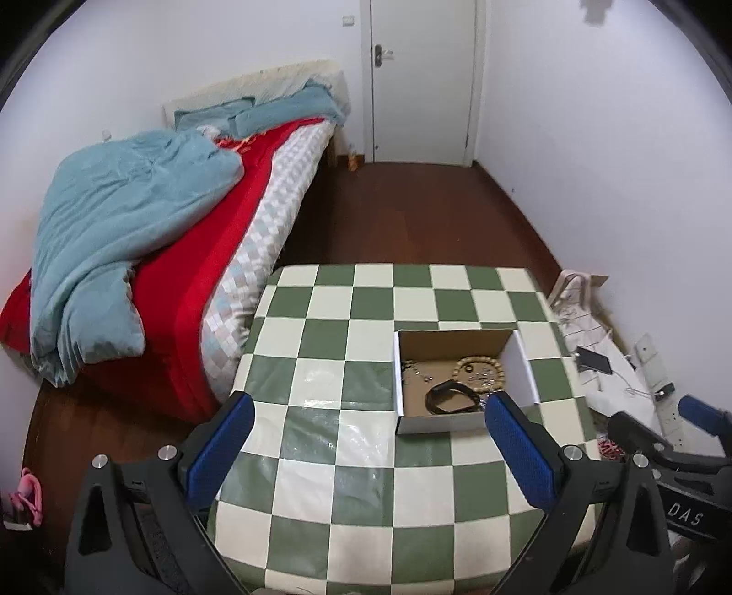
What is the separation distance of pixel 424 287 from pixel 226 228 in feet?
1.603

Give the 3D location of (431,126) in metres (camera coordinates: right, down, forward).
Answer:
(0.507, -1.480, 1.869)

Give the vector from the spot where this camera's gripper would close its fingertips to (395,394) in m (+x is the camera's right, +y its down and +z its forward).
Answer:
(0.034, 0.071, 0.215)

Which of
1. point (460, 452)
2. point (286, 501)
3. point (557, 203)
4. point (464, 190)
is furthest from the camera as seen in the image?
point (464, 190)

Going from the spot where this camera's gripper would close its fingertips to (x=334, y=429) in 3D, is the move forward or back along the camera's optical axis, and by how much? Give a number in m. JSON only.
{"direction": "forward", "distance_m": 0.219}

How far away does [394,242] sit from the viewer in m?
1.354

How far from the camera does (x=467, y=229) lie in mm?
1442

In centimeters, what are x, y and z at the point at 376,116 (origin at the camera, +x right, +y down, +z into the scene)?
(6.4, -151.9, 182.0)

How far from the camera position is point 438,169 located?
2047 mm

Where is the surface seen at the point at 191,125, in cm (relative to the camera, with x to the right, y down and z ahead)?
(-141.7, -148.4, 154.2)

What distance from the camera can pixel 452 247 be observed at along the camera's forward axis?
52.49 inches

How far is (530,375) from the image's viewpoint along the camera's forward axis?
31.4 centimetres

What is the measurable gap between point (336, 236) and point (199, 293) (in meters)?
1.021

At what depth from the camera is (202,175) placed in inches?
25.43

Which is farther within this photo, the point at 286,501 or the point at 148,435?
the point at 148,435

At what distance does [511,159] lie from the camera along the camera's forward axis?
4.828ft

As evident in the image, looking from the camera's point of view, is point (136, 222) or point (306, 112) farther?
point (306, 112)

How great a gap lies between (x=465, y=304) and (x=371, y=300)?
0.172 m

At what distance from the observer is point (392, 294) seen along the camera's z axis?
51.0cm

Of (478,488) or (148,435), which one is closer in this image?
(478,488)

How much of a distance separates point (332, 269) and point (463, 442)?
0.398m

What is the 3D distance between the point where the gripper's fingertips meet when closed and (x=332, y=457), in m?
0.252

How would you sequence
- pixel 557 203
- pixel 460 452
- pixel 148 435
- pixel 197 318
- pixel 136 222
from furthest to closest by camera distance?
pixel 557 203 → pixel 148 435 → pixel 136 222 → pixel 197 318 → pixel 460 452

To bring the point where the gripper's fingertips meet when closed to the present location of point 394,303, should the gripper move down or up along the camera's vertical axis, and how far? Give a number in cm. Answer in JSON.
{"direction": "up", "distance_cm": 4.8}

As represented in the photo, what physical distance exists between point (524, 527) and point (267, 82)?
99.55 inches

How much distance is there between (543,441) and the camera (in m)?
0.072

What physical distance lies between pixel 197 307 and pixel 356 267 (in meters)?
0.318
